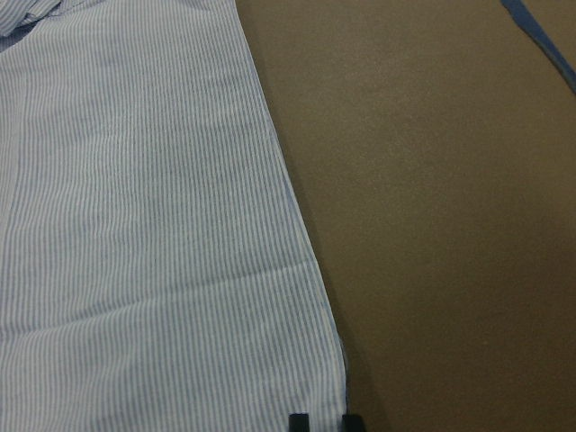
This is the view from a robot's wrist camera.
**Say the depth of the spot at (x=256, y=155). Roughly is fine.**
22 cm.

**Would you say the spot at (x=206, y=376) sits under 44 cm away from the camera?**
Yes.

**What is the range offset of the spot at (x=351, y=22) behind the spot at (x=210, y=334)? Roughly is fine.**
7 cm.

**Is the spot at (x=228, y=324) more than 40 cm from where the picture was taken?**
No.

